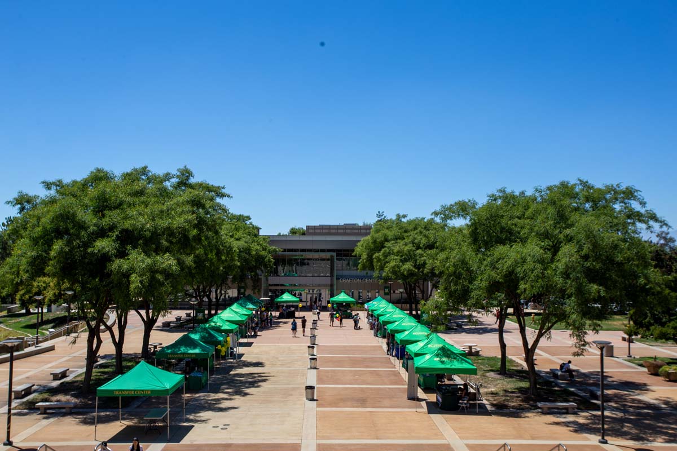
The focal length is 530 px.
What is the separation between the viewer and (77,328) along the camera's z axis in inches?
1609

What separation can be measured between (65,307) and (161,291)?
145ft

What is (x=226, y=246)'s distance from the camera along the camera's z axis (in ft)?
124

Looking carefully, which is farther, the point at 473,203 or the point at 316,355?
the point at 316,355

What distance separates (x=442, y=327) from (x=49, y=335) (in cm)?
2927

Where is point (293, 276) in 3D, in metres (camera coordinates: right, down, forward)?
(-5.64, 6.42, 66.50)

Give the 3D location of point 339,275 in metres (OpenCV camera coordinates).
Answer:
(0.11, 6.36, 67.31)

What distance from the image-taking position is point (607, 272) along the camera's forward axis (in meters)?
18.3

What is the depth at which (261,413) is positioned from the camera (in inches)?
758

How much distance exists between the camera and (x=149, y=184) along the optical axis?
28.3 meters

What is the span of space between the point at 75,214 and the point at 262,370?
12405mm

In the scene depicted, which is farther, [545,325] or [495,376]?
[495,376]

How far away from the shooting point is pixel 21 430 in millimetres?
17219

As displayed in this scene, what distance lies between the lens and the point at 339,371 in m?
26.7

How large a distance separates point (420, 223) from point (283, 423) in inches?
1470

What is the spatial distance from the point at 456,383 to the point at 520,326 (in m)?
3.87

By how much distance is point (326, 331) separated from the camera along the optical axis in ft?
144

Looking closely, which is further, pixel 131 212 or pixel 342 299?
pixel 342 299

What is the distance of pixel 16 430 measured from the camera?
56.2ft

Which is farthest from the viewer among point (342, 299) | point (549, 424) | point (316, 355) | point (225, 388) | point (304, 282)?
point (304, 282)

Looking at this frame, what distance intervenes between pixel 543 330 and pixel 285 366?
43.6 feet

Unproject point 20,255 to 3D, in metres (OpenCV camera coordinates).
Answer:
(-12.04, 1.14, 20.02)

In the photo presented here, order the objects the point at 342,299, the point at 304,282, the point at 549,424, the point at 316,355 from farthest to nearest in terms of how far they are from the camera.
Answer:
the point at 304,282, the point at 342,299, the point at 316,355, the point at 549,424
